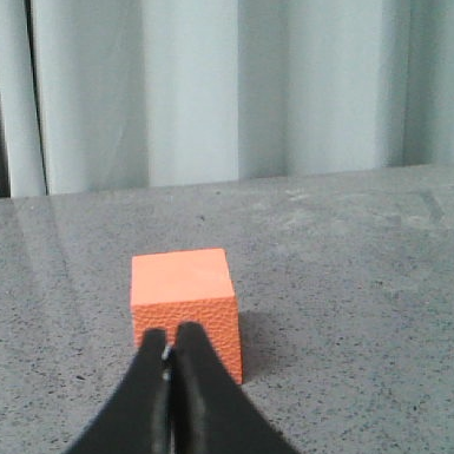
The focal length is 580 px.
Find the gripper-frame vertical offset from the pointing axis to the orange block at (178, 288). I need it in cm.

down: 8.6 cm

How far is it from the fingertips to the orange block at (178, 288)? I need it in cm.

21.3 cm

